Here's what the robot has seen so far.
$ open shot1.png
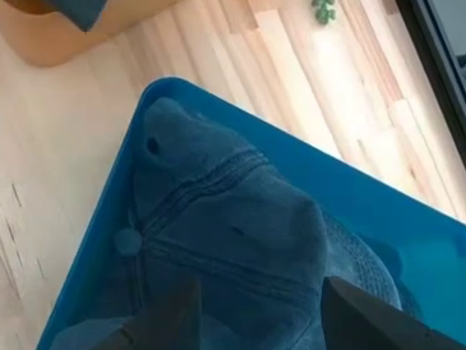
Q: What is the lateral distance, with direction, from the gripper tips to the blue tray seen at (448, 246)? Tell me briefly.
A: Just about 150 millimeters right.
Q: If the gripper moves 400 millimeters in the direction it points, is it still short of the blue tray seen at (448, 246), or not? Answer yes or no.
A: no
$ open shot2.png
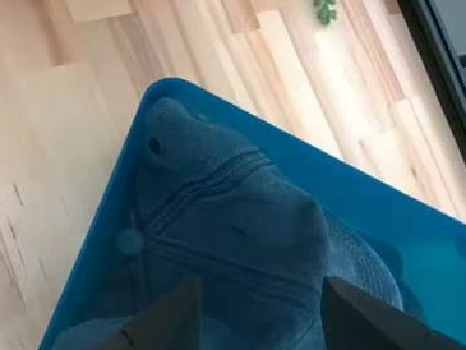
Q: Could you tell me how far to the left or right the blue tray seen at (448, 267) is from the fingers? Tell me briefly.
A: 152 millimeters right or so.
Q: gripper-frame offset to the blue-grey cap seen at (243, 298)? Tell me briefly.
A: Looks like 2 millimeters left, 60 millimeters down and 98 millimeters forward.
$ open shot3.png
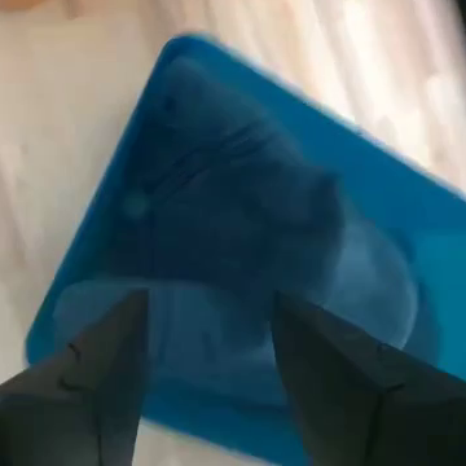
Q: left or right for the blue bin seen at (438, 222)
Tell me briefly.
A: Going by the photo, right.
